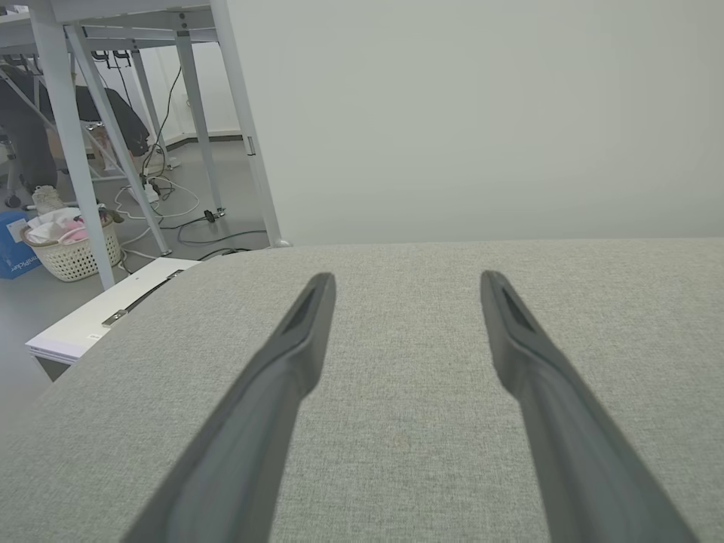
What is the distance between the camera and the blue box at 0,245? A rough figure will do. approximately 53 inches
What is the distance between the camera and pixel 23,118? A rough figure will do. approximately 74 inches
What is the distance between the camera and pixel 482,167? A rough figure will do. approximately 24 inches
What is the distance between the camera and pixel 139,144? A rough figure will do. approximately 90 inches
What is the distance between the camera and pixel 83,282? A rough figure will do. approximately 52 inches
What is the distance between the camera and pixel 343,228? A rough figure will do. approximately 29 inches
